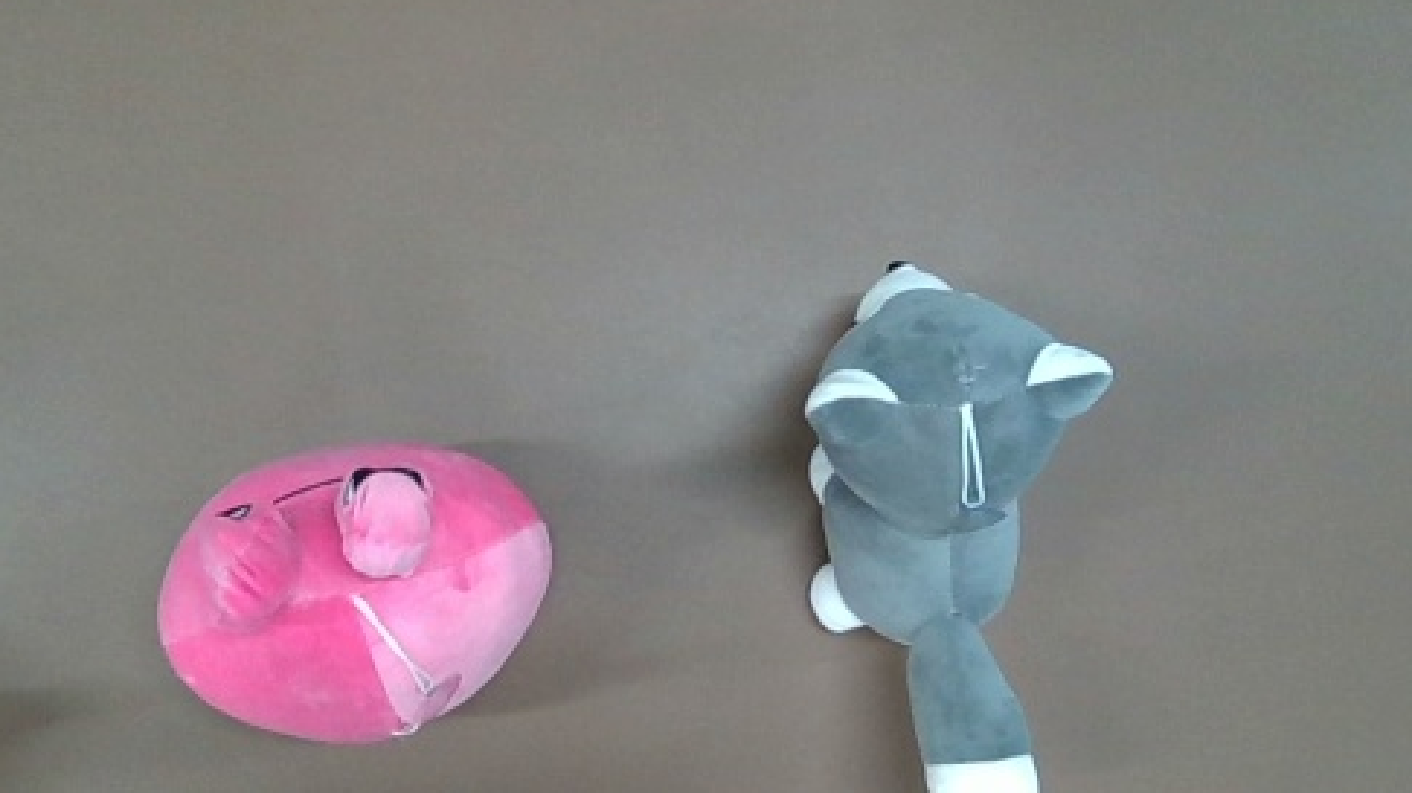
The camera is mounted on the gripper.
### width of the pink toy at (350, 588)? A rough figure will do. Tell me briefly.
18 centimeters, roughly.

